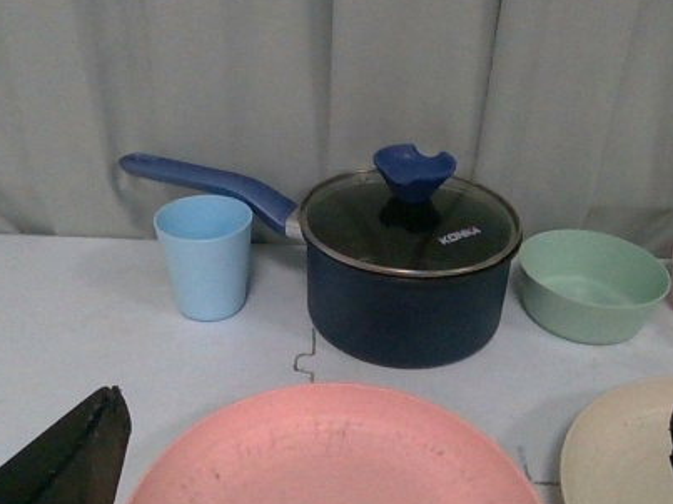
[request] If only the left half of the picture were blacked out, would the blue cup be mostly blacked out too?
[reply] yes
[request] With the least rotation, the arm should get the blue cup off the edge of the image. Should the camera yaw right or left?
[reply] right
